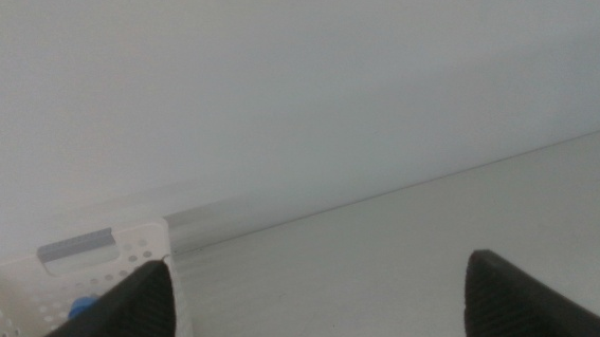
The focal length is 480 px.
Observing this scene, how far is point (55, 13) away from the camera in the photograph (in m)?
0.440

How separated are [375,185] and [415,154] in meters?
0.071

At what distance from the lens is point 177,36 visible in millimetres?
481

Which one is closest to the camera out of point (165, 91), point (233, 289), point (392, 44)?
point (165, 91)

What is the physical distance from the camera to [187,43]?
0.488m

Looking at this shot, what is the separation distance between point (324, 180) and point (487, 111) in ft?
0.788

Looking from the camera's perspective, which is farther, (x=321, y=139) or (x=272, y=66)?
(x=321, y=139)

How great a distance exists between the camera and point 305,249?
627 mm

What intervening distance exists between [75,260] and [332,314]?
0.281 metres

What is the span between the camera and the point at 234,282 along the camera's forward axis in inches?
23.75

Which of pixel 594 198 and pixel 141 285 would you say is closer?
pixel 141 285

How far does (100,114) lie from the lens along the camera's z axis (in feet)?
1.660

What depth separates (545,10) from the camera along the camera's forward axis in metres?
0.576

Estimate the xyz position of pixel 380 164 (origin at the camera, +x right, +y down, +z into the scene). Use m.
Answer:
(0.111, -0.006, 0.662)

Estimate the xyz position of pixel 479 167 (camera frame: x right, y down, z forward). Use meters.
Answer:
(0.260, -0.002, 0.693)

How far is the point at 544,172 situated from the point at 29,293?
64.6 cm

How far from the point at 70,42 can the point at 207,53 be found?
0.128 metres

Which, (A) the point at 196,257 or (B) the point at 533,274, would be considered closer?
(B) the point at 533,274

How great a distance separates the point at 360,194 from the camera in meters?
0.687

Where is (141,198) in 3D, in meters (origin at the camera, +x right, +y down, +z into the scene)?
(-0.194, 0.036, 0.591)

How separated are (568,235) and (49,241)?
623 millimetres

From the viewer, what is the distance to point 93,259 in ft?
1.651

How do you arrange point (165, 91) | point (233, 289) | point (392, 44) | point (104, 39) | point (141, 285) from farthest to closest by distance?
point (233, 289) → point (392, 44) → point (165, 91) → point (104, 39) → point (141, 285)
